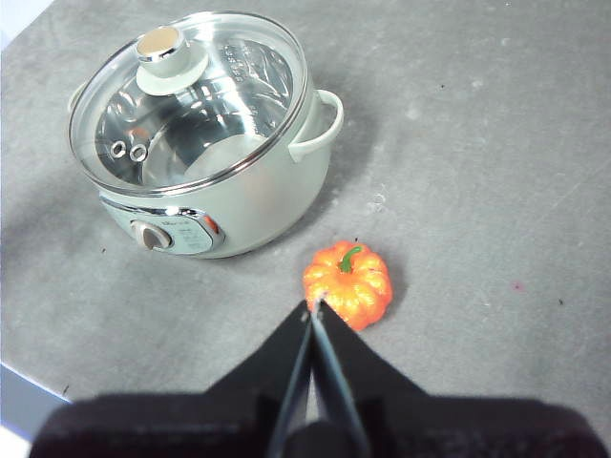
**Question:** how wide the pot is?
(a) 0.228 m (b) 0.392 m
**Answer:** (a)

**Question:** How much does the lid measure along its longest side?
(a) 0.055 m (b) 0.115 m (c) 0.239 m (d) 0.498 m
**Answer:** (c)

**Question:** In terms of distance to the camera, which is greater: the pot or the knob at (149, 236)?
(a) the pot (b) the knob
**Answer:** (a)

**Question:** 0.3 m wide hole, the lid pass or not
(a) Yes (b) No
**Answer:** (a)

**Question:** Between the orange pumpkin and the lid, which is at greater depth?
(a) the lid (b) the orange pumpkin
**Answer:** (a)

